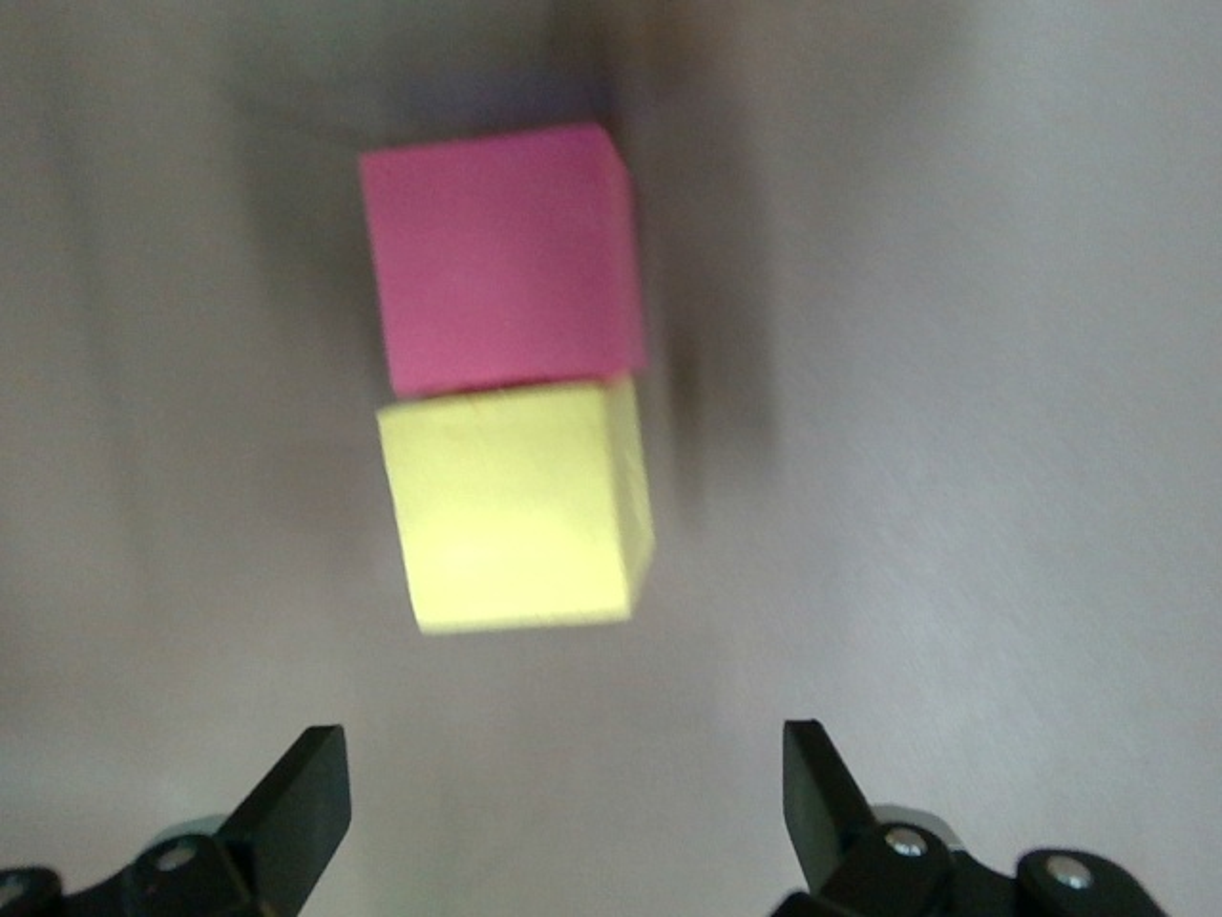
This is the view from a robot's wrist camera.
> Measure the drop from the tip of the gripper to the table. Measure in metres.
0.093
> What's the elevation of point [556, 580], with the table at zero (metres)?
0.068
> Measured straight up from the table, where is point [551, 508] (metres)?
0.067
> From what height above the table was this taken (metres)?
0.237
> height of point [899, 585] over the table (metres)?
0.000
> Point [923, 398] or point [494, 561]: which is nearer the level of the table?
point [923, 398]
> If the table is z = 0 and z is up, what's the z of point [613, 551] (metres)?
0.067
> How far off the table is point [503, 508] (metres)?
0.068
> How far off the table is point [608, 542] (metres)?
0.067
